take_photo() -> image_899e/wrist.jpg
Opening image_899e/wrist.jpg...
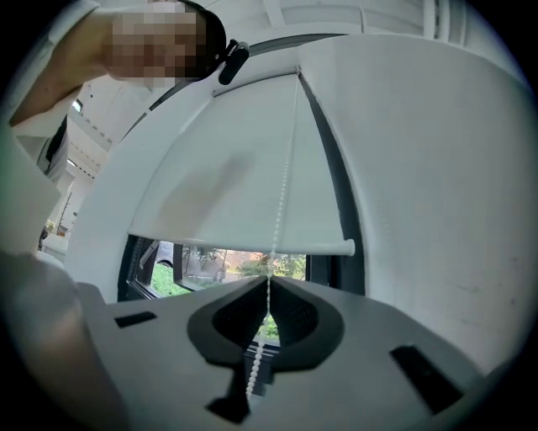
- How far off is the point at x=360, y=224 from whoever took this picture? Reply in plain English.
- It's roughly 17.7 centimeters from the lens.
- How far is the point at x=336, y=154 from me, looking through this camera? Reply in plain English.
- Approximately 25.3 centimeters.
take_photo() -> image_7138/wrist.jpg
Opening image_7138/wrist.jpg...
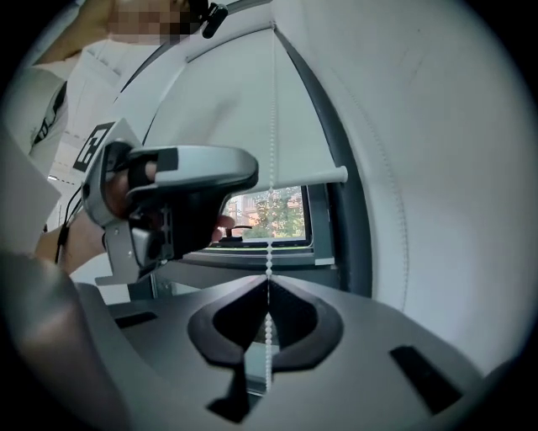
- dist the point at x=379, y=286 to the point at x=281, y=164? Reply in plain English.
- About 23.4 centimeters, straight-line.
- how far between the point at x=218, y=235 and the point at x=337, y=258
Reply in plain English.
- About 19.4 centimeters, straight-line.
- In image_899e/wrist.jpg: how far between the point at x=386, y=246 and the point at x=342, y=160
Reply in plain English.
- It's about 20.5 centimeters.
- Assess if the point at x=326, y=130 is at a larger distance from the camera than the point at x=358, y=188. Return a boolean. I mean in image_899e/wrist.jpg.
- True
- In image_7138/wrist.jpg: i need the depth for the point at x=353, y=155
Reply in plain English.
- Somewhere near 17.3 centimeters.
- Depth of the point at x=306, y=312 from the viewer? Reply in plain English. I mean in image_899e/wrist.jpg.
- Estimated at 6.3 centimeters.
